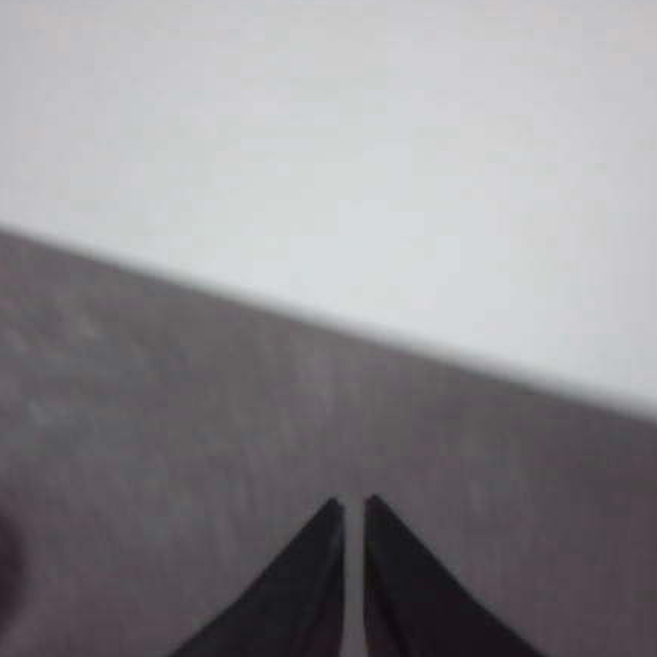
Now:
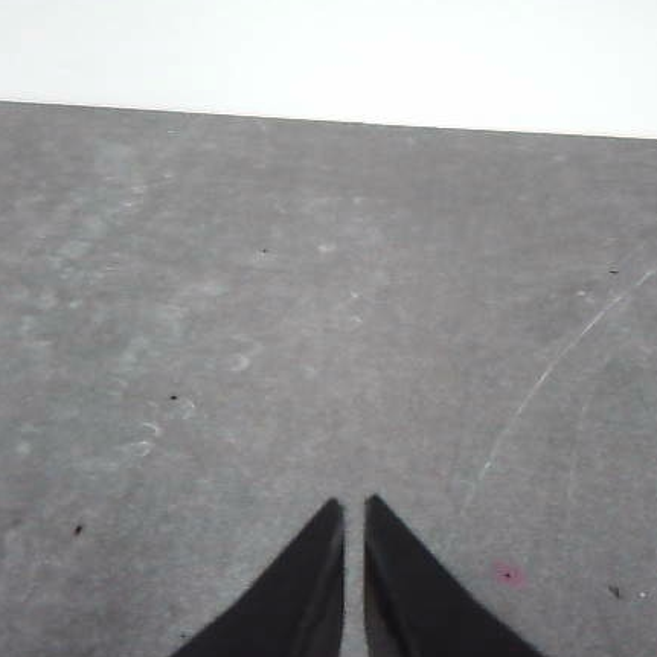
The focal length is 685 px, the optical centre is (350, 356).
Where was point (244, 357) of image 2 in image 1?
hidden
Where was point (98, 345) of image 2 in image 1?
hidden
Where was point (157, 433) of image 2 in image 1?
out of view
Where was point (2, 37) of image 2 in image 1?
[252, 252]
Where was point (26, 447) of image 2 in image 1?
hidden
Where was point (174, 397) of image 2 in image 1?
hidden
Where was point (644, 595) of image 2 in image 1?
out of view
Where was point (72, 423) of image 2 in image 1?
hidden
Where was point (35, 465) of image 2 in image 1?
out of view
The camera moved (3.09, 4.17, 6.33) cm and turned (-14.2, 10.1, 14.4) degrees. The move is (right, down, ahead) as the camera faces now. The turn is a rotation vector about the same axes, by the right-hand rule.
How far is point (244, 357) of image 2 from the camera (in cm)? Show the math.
Same point in image 1: hidden, so can't triangulate
Depth ≈ 35.1 cm
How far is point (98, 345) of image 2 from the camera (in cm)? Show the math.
Same point in image 1: hidden, so can't triangulate
Depth ≈ 35.4 cm
